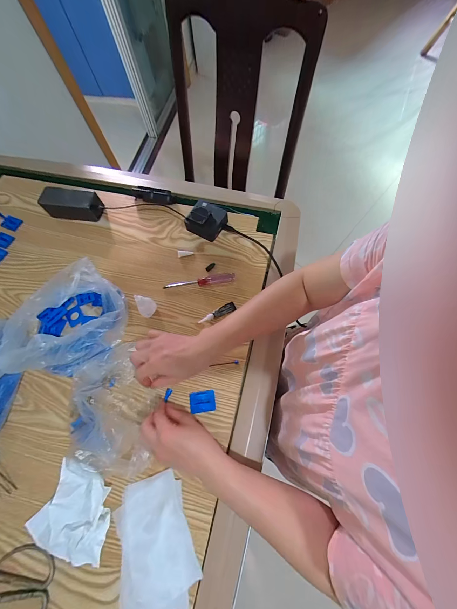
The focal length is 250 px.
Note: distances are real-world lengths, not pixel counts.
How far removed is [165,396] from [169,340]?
0.423 feet

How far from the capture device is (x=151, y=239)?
0.58 metres

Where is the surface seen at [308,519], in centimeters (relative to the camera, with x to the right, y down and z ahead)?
(10.3, 27.8, 32.1)

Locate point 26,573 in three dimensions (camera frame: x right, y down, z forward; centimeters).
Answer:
(-29.8, 39.7, 36.5)

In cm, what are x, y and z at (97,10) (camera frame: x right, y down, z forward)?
(-74.5, -167.0, 140.4)

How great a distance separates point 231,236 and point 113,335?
32.8cm

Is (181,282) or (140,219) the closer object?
(181,282)

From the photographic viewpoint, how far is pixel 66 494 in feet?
1.27

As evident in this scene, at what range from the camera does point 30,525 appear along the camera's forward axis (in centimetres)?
38.0

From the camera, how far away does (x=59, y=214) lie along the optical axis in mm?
614

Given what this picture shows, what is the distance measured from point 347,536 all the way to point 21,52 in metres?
1.52

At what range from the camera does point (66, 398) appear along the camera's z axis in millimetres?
455

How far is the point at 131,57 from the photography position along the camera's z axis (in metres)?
1.44

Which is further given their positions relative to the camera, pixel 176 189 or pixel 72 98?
pixel 72 98

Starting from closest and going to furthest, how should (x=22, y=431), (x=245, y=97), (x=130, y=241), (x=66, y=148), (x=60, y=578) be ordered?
1. (x=60, y=578)
2. (x=22, y=431)
3. (x=130, y=241)
4. (x=245, y=97)
5. (x=66, y=148)

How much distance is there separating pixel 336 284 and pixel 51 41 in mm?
1269

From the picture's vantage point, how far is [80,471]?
378 mm

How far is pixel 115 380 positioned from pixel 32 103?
1208mm

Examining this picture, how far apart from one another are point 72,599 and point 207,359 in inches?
15.25

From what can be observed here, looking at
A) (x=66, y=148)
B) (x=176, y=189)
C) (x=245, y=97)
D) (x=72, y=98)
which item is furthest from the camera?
(x=66, y=148)

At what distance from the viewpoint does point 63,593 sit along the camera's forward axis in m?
0.35

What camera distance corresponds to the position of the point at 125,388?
45.5cm
